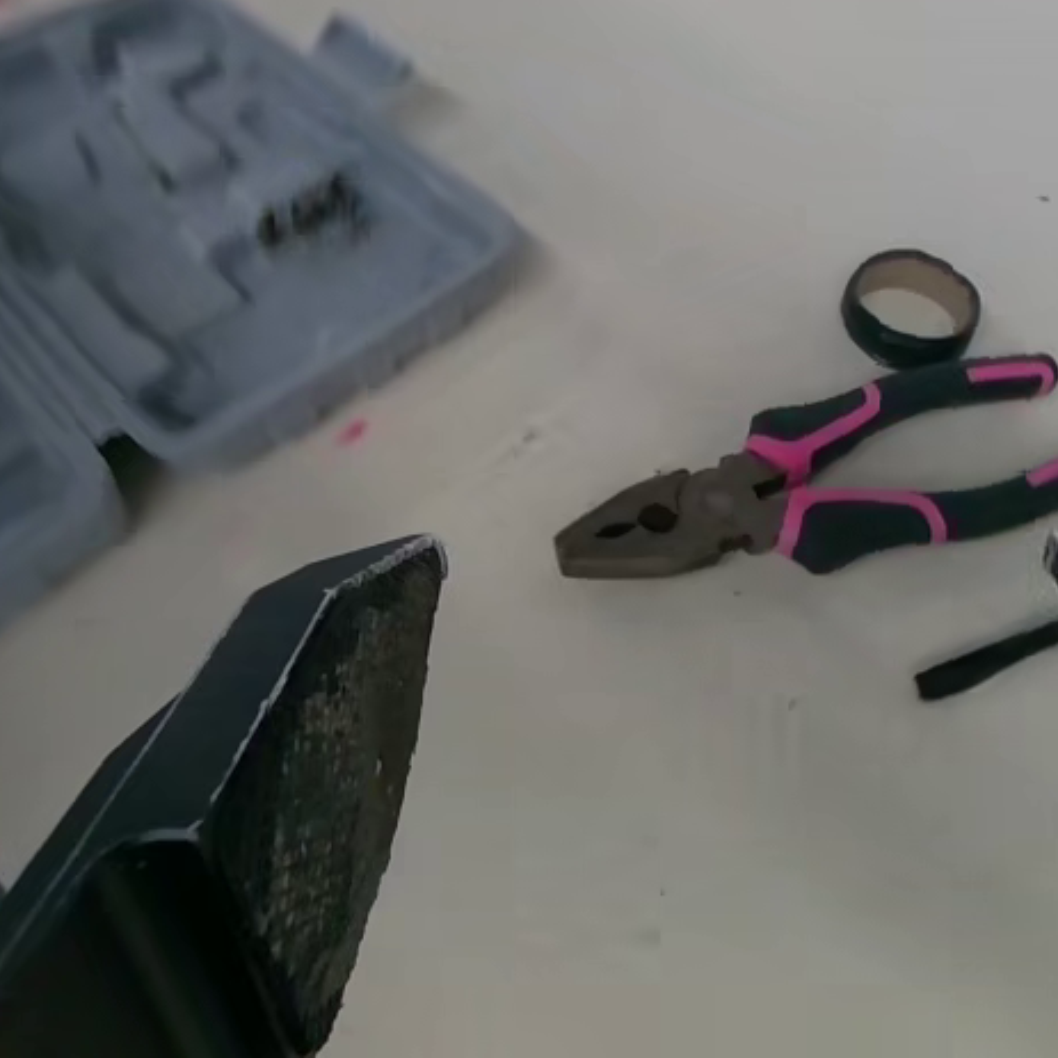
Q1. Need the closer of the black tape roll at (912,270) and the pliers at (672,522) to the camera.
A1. The pliers.

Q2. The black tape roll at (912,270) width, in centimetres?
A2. 4.2 centimetres.

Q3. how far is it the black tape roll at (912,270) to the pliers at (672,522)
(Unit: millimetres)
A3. 131 millimetres.

